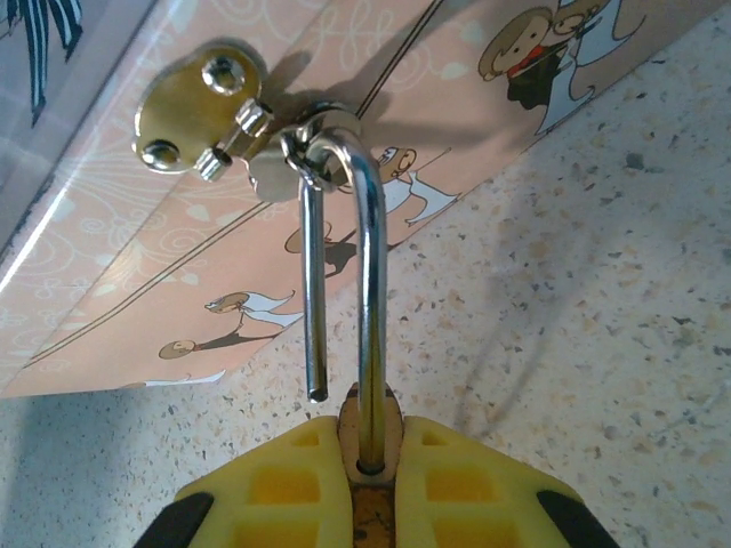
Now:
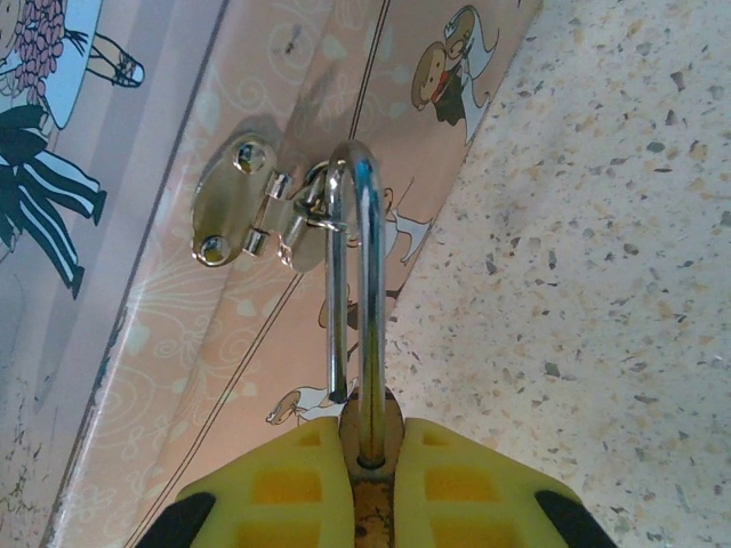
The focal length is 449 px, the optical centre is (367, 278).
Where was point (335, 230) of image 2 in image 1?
moved
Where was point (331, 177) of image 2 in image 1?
moved
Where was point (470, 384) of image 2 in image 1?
[528, 183]
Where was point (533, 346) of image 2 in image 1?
[617, 136]
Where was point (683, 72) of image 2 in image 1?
out of view
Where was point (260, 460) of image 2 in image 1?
on the gripper
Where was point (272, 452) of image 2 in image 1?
on the gripper
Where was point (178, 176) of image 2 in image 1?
moved
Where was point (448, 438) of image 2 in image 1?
on the gripper
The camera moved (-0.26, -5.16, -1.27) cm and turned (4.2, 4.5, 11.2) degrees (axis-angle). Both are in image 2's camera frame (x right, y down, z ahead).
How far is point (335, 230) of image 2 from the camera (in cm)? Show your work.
Same point in image 1: it moved, so can't triangulate
Estimated depth ≈ 8.1 cm
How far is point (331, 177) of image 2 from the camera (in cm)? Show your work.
Same point in image 1: it moved, so can't triangulate
Estimated depth ≈ 7.9 cm
